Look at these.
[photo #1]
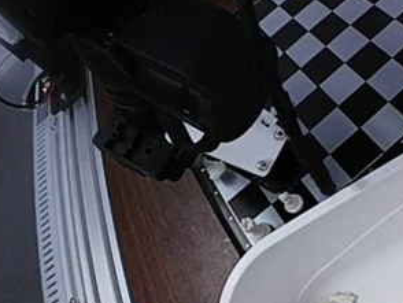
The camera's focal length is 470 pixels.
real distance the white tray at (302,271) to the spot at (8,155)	55.3 cm.
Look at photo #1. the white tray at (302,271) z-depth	31.3 cm.
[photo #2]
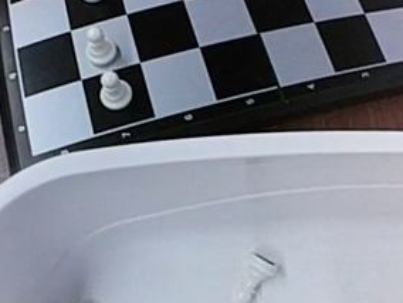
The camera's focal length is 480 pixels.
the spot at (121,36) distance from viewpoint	25.0 cm.
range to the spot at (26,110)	23.7 cm.
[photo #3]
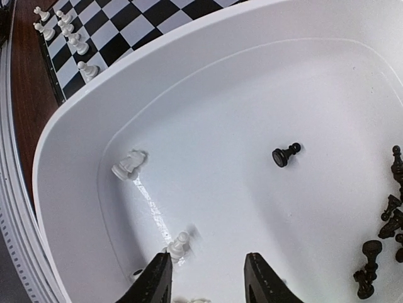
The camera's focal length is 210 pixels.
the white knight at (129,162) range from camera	18.5 cm.
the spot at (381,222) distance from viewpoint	14.5 cm.
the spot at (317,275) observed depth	15.2 cm.
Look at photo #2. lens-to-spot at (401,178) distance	18.8 cm.
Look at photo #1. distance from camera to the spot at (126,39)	20.9 cm.
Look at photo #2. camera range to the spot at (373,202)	21.8 cm.
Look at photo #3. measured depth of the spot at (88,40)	20.7 cm.
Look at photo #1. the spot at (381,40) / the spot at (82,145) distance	39.4 cm.
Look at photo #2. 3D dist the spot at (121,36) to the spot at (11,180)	11.5 cm.
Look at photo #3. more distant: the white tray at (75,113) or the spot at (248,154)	The spot at (248,154).
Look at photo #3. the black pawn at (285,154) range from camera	16.1 cm.
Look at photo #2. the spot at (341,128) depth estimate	25.2 cm.
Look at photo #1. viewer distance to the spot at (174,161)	32.2 cm.
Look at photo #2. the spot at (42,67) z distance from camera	24.4 cm.
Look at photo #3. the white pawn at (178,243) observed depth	16.9 cm.
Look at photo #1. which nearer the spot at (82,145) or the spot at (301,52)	The spot at (301,52).
